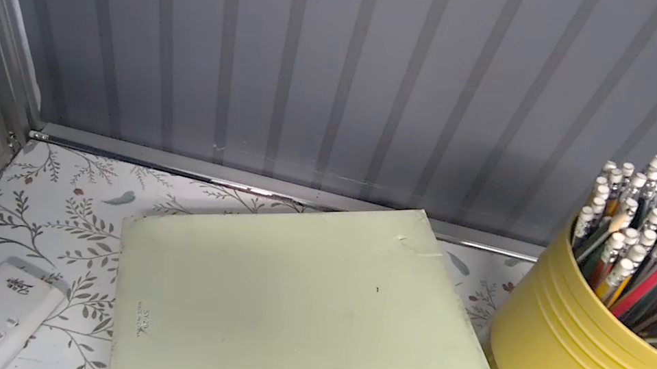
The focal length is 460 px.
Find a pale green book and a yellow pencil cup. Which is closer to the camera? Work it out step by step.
Pale green book: pixel (297, 342), depth ≈ 33.3 cm
Yellow pencil cup: pixel (576, 367), depth ≈ 29.0 cm
Depths: 29.0 < 33.3
Closer: yellow pencil cup
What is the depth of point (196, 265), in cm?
35.2
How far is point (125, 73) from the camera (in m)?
0.456
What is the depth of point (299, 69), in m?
0.434
